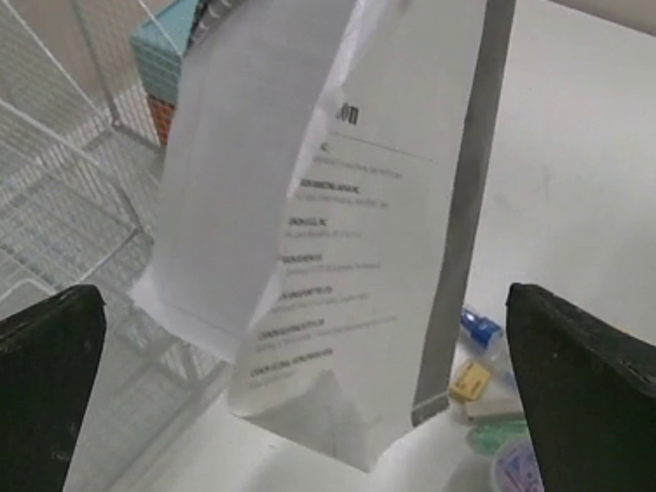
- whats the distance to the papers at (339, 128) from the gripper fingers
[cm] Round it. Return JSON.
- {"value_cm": 6}
